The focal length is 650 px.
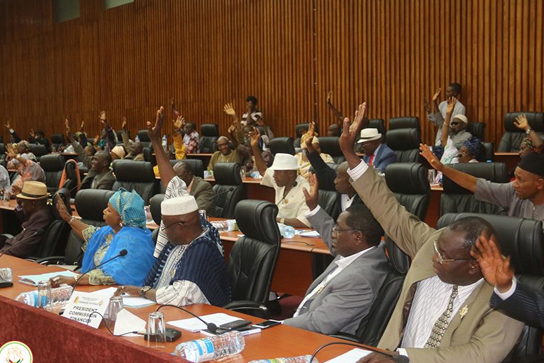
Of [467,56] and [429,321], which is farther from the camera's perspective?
[467,56]

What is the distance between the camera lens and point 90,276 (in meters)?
3.90

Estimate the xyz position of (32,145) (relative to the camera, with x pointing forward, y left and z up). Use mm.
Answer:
(14622, 5424, 818)

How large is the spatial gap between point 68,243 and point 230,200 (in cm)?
207

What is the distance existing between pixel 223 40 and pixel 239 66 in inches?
31.0

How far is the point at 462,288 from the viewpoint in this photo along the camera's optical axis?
268 cm

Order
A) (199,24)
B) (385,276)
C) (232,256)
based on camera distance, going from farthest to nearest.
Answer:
(199,24), (232,256), (385,276)

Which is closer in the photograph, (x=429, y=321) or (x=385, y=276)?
(x=429, y=321)

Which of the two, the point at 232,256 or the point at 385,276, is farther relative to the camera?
the point at 232,256

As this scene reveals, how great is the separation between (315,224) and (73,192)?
6239 millimetres

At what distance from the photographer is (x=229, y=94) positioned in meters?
13.9

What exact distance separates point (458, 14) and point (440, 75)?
0.98 metres

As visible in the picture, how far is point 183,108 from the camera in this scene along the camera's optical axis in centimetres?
1498

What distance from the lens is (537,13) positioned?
31.2 feet

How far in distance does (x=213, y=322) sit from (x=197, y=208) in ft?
2.88

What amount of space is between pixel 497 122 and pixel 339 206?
515 cm

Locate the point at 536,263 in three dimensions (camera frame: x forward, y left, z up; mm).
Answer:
(2933, -1195, -370)

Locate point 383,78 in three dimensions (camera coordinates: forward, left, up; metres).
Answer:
(11.31, -1.94, 1.80)

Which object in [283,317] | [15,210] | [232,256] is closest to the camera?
[232,256]

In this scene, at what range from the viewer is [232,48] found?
13.8 m

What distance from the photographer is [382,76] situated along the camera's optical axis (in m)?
11.3

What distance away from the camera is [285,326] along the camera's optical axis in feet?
9.77

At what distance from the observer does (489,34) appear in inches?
394
